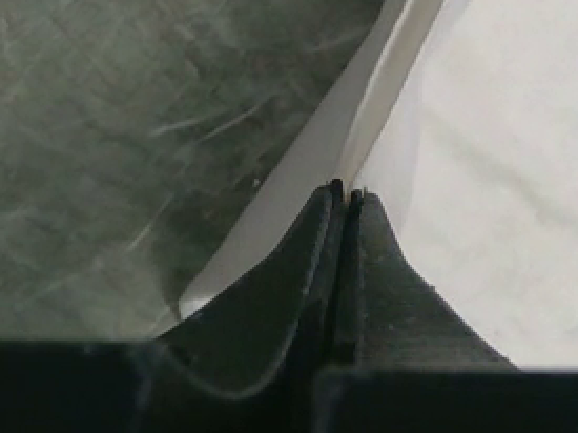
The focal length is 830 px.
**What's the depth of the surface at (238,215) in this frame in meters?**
0.260m

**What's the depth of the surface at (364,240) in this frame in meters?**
0.115m

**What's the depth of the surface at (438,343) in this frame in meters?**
0.082m

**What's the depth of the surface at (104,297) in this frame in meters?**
0.244m

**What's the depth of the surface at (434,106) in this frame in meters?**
0.286m

